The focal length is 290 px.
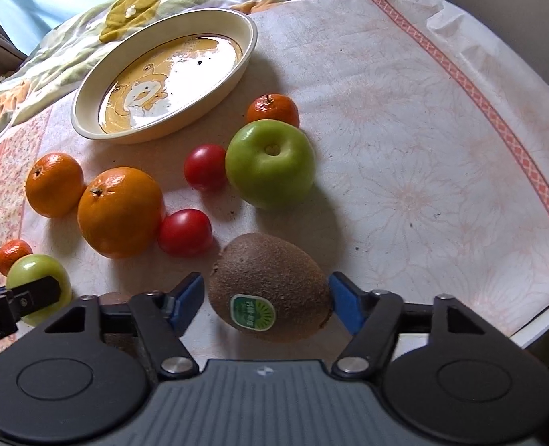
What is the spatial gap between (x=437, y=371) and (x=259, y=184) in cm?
12.5

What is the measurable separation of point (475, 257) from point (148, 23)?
3.031 ft

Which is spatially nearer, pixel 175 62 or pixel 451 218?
pixel 451 218

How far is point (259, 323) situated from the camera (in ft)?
0.383

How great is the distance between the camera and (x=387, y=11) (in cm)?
26.6

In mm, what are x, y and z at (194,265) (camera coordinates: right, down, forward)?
(-50, 27, 182)

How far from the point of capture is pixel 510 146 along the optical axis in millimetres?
178

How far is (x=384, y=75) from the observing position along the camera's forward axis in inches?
8.86

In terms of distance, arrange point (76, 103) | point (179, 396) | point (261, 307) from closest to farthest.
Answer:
1. point (179, 396)
2. point (261, 307)
3. point (76, 103)

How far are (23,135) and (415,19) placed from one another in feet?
1.766

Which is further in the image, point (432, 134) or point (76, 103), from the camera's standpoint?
point (76, 103)

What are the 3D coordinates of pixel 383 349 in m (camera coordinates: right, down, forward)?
(0.027, 0.031, 0.065)

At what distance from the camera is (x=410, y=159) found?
0.188 metres

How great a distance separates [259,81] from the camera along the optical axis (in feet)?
0.798

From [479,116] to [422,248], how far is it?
0.134 meters

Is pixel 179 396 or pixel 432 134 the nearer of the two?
pixel 179 396

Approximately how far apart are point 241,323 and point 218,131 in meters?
0.160

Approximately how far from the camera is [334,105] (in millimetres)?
218

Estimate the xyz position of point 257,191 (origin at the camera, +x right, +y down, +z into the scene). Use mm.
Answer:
(-9, -17, 159)

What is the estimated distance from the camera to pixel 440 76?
0.217 meters

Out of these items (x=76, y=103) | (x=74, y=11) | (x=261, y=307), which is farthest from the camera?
(x=74, y=11)

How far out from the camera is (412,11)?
25.7cm

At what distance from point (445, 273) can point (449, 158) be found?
84 millimetres
